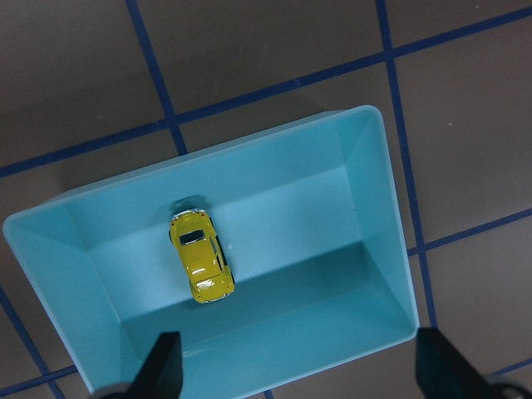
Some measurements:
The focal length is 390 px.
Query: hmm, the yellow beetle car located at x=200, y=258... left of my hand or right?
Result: Left.
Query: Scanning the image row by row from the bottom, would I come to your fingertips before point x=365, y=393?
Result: No.
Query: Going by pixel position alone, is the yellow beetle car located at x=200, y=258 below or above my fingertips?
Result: Above.
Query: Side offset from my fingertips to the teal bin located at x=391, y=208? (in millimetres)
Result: Right by 100 millimetres.
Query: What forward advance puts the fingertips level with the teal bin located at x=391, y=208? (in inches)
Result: 7.8 inches.
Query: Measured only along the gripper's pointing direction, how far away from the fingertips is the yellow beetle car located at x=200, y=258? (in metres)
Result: 0.239 metres.
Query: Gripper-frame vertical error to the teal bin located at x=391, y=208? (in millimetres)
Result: Up by 28 millimetres.
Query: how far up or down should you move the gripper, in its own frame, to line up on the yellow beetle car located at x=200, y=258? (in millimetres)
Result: Down by 30 millimetres.
